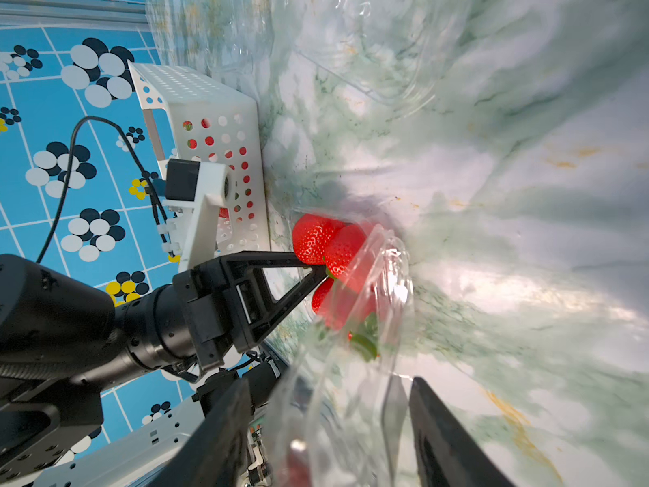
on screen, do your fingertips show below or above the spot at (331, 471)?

above

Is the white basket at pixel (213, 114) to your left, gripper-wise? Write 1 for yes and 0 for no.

1

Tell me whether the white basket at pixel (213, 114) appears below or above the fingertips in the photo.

above

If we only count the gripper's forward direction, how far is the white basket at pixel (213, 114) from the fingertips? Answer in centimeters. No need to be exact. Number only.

20

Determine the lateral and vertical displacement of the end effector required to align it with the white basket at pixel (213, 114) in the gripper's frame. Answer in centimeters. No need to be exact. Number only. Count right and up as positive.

[-10, 7]

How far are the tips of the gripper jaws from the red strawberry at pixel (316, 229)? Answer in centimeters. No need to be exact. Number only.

11

